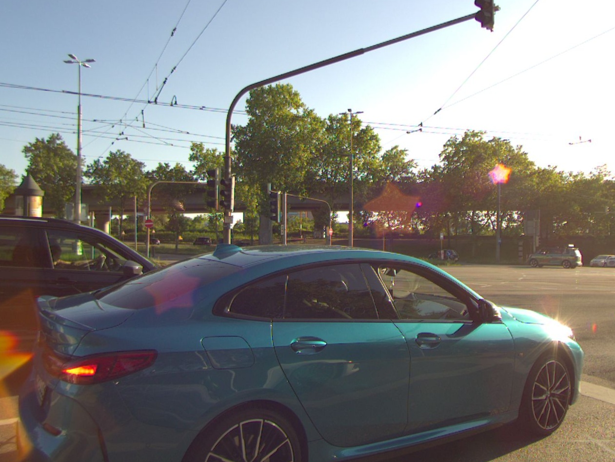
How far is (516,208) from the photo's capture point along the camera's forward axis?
66.5 m

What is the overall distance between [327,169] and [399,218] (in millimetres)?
19023

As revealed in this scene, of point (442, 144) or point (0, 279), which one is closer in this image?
point (0, 279)

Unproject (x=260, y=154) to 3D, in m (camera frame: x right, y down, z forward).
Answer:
(-4.72, -7.41, 48.42)

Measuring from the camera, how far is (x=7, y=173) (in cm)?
7786

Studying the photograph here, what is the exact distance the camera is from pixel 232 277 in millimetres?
2630

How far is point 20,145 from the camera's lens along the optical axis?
65.7m

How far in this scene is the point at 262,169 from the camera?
52.1m

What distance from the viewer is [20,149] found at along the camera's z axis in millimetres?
67201

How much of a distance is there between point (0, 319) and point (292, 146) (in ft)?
138

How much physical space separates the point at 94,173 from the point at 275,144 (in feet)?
135

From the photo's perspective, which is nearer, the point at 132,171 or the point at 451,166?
the point at 451,166

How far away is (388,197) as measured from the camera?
252 ft

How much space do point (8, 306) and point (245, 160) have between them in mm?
44649

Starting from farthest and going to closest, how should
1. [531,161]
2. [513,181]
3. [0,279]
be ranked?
[531,161], [513,181], [0,279]

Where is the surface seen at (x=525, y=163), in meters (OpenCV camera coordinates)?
(30.70, -9.07, 67.81)

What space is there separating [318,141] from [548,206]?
1295 inches

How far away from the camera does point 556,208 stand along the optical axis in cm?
6565

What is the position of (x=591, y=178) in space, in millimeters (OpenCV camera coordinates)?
(41459, -7259, 70257)

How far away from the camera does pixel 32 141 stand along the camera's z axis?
6701 cm

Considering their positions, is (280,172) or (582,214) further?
(582,214)

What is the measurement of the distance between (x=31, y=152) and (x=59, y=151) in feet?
12.6

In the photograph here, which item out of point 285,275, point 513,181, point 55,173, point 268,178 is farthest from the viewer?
point 55,173
